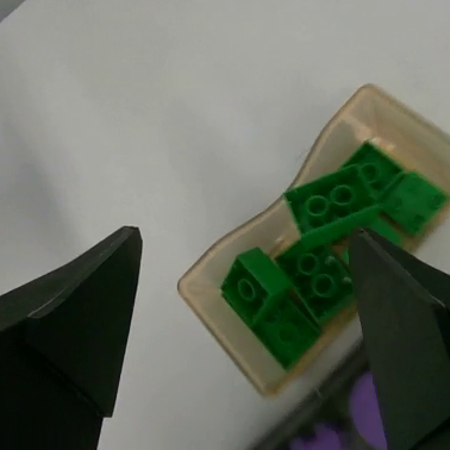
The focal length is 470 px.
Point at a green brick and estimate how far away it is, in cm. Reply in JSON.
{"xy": [335, 205], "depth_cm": 28.5}
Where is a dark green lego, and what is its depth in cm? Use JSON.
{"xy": [414, 200], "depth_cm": 28.0}
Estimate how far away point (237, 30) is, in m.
0.392
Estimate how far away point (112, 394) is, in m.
0.126
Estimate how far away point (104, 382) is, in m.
0.118
